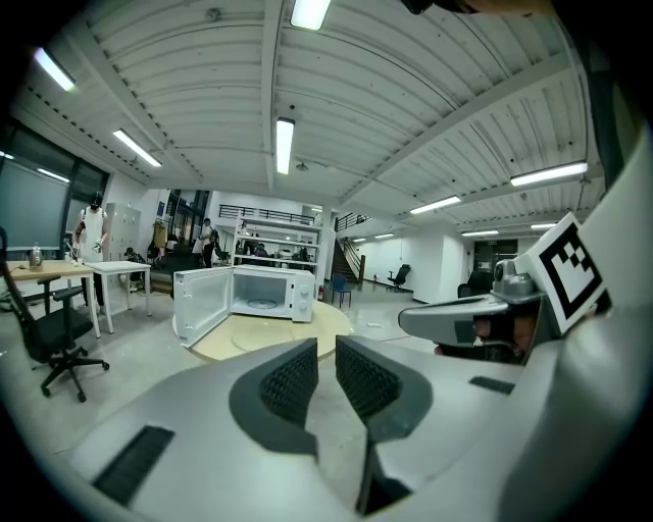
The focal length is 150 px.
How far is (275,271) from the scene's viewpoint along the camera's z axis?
2.555 feet

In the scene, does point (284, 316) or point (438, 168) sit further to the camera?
point (438, 168)

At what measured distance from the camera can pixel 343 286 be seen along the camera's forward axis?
157.17 inches

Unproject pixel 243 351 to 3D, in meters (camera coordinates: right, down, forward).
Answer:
(-0.283, 0.315, 0.448)

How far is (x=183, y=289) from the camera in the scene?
37.0cm

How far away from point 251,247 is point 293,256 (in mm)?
1060

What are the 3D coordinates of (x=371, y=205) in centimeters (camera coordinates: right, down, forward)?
(138.4, -164.0, 434.3)

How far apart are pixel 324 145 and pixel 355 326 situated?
321.0cm

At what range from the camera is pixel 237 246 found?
3345 mm

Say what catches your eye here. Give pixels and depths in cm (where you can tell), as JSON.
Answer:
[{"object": "white microwave oven", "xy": [267, 294], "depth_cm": 101.4}, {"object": "round beige table", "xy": [321, 324], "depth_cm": 79.7}, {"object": "clear glass turntable plate", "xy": [257, 334]}]

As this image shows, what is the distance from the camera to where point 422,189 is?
295.4 centimetres

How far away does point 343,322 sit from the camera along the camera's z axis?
2.796 ft

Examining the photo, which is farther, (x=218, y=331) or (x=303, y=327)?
(x=303, y=327)

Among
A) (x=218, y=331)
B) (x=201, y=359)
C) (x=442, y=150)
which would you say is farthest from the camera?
(x=442, y=150)

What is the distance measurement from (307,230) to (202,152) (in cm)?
297.4

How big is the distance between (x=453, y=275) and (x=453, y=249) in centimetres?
89.4

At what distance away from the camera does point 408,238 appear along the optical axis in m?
5.37

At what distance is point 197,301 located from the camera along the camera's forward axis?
0.45 metres
